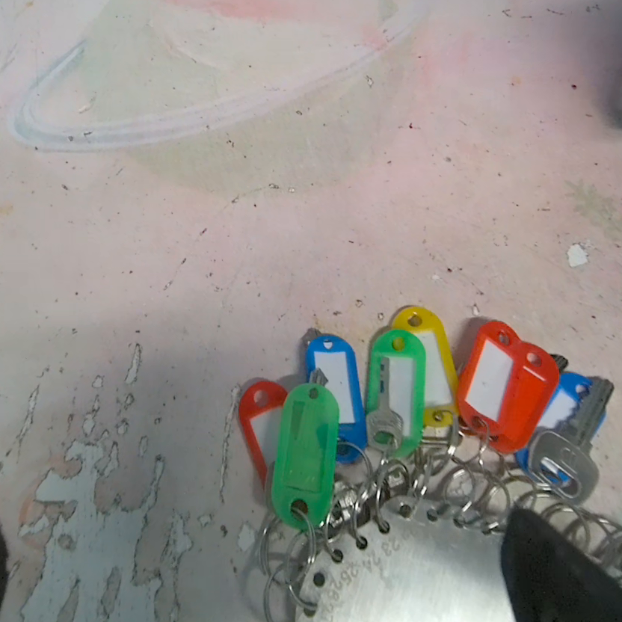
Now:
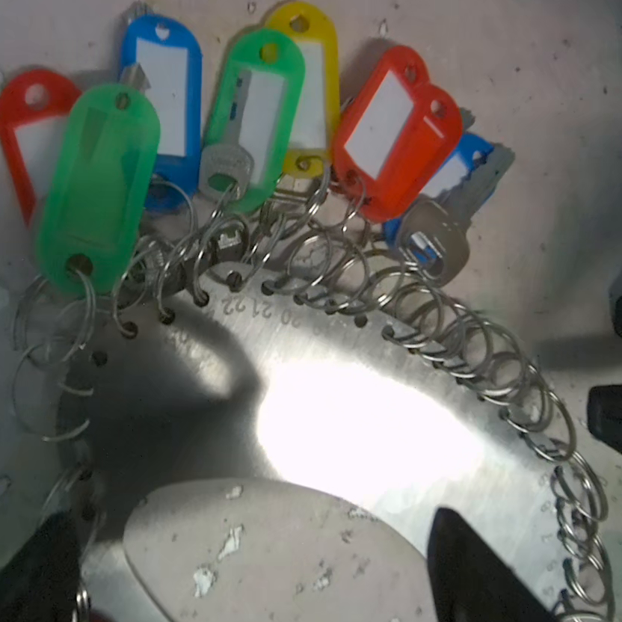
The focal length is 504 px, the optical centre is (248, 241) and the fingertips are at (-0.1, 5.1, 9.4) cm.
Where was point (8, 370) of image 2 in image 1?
[259, 590]
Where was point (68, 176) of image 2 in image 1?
[285, 446]
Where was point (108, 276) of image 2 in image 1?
[318, 514]
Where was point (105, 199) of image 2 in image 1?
[310, 460]
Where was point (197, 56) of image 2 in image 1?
[352, 354]
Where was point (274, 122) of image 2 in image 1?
[411, 390]
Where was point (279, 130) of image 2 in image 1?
[416, 395]
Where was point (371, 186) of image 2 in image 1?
[494, 426]
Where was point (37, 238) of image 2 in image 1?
[271, 491]
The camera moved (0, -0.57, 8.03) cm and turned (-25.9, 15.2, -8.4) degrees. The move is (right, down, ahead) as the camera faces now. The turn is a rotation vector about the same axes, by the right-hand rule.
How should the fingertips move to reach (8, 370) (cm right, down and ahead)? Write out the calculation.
Same point in image 1: (259, 590)
Lens distortion: small
Corrected for the turn = (259, 590) rotated by (25.9, -15.2, 8.4) degrees = (101, 315)
Parallax in x = 101 - 8 = 93 px
Pixels from centre = 101 - 248 = -147 px
Depth = (focal length * move right - pixels from centre * move ahead) / parallax = (504 * 0 - (-147) * 8.03) / 93 = (0 - (-1180.41)) / 93 = 1180.41 / 93 = 12.7 cm
Right of the camera ≈ -6.0 cm
Down from the camera ≈ 3.0 cm
Offset = (right, down, depth) - fingertips = (-6.0, 3.0, 12.7) - (-0.1, 5.1, 9.4) = (-5.9, -2.1, 3.3) cm
Between the fingers? no
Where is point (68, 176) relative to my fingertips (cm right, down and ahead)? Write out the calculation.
Same point in image 1: (285, 446)
Lens distortion: small
Corrected for the turn = (285, 446) rotated by (25.9, -15.2, 8.4) degrees = (138, 202)
Parallax in x = 138 - 68 = 70 px
Pixels from centre = 138 - 248 = -110 px
Depth = (focal length * move right - pixels from centre * move ahead) / parallax = (504 * 0 - (-110) * 8.03) / 70 = (0 - (-883.3)) / 70 = 883.3 / 70 = 12.6 cm
Right of the camera = (x - centre x) * depth / focal length = (68 - 248) * 12.6 / 504 = -4.5 cm
Down from the camera = (y - centre y) * depth / focal length = (176 - 241) * 12.6 / 504 = -1.6 cm
Offset = (right, down, depth) - fingertips = (-4.5, -1.6, 12.6) - (-0.1, 5.1, 9.4) = (-4.4, -6.7, 3.2) cm
Between the fingers? no
